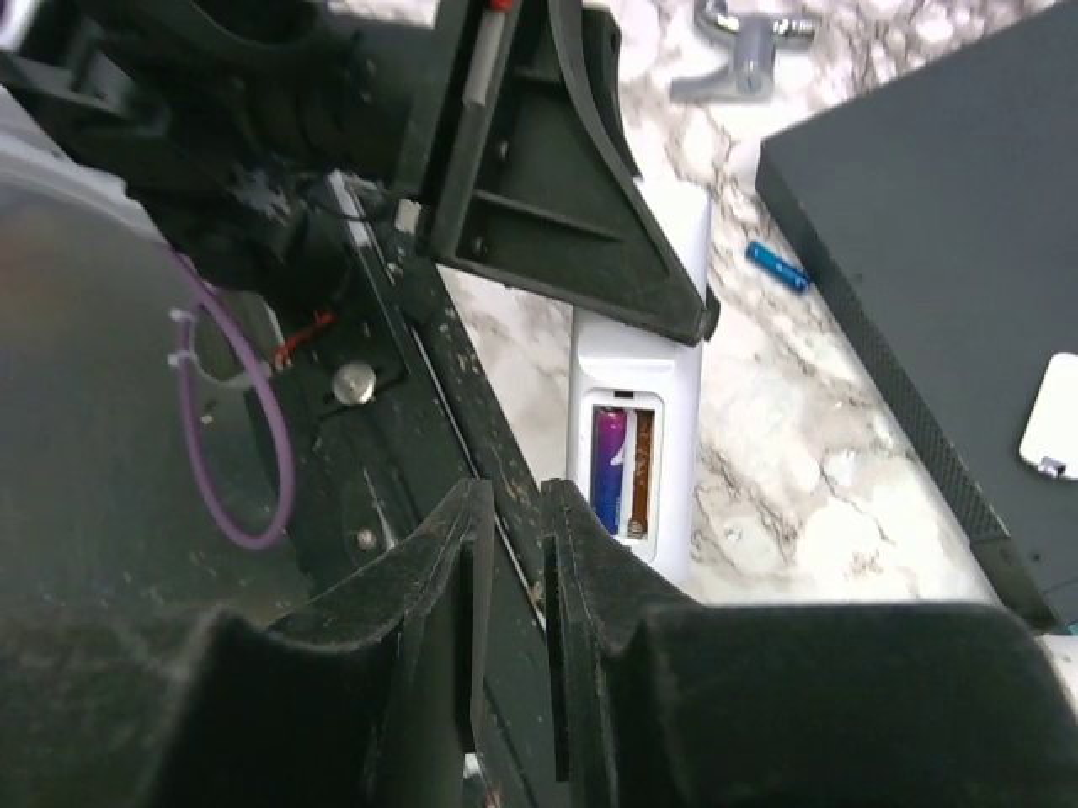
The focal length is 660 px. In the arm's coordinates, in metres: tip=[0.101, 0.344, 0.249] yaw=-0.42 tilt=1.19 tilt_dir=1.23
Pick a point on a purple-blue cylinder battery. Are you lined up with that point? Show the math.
Purple-blue cylinder battery: at (605, 463)
Where the gripper would land if it went straight down: (616, 568)
Gap right in the picture: about 0.013 m
Gap up in the picture: about 0.023 m
Picture right, in the arm's axes = (cos(yaw), sin(yaw)) = (cos(-0.42), sin(-0.42)) = (0.913, -0.408)
Picture up, in the arm's axes = (-sin(yaw), cos(yaw)) = (0.408, 0.913)
Move = gap right * picture right + gap up * picture up = 0.013 * (0.913, -0.408) + 0.023 * (0.408, 0.913) = (0.021, 0.016) m
Goal = tip + move = (0.101, 0.344) + (0.021, 0.016) = (0.122, 0.360) m
Distance to move = sqrt(0.021^2 + 0.016^2) = 0.026 m
Lined up (within 0.02 m)? 0.026 >= 0.02, so no
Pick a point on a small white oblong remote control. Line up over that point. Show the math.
Small white oblong remote control: at (666, 379)
Where the gripper would land if it went straight down: (616, 568)
Gap right in the picture: about 0.034 m
Gap up in the picture: about 0.047 m
Picture right, in the arm's axes = (cos(yaw), sin(yaw)) = (cos(-0.42), sin(-0.42)) = (0.913, -0.408)
Picture up, in the arm's axes = (-sin(yaw), cos(yaw)) = (0.408, 0.913)
Move = gap right * picture right + gap up * picture up = 0.034 * (0.913, -0.408) + 0.047 * (0.408, 0.913) = (0.050, 0.029) m
Goal = tip + move = (0.101, 0.344) + (0.050, 0.029) = (0.151, 0.373) m
Distance to move = sqrt(0.050^2 + 0.029^2) = 0.058 m
Lined up to begin with (within 0.02 m)? 0.058 >= 0.02, so no
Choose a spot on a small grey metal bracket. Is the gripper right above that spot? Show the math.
Small grey metal bracket: at (741, 47)
Where the gripper would land if it went straight down: (616, 568)
Gap right in the picture: about 0.098 m
Gap up in the picture: about 0.321 m
Picture right, in the arm's axes = (cos(yaw), sin(yaw)) = (cos(-0.42), sin(-0.42)) = (0.913, -0.408)
Picture up, in the arm's axes = (-sin(yaw), cos(yaw)) = (0.408, 0.913)
Move = gap right * picture right + gap up * picture up = 0.098 * (0.913, -0.408) + 0.321 * (0.408, 0.913) = (0.220, 0.253) m
Goal = tip + move = (0.101, 0.344) + (0.220, 0.253) = (0.321, 0.597) m
Distance to move = sqrt(0.220^2 + 0.253^2) = 0.335 m
Lined up (within 0.02 m)? 0.335 >= 0.02, so no
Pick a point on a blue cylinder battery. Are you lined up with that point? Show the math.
Blue cylinder battery: at (779, 263)
Where the gripper would land if it went straight down: (616, 568)
Gap right in the picture: about 0.105 m
Gap up in the picture: about 0.173 m
Picture right, in the arm's axes = (cos(yaw), sin(yaw)) = (cos(-0.42), sin(-0.42)) = (0.913, -0.408)
Picture up, in the arm's axes = (-sin(yaw), cos(yaw)) = (0.408, 0.913)
Move = gap right * picture right + gap up * picture up = 0.105 * (0.913, -0.408) + 0.173 * (0.408, 0.913) = (0.166, 0.115) m
Goal = tip + move = (0.101, 0.344) + (0.166, 0.115) = (0.267, 0.459) m
Distance to move = sqrt(0.166^2 + 0.115^2) = 0.202 m
Lined up (within 0.02 m)? 0.202 >= 0.02, so no
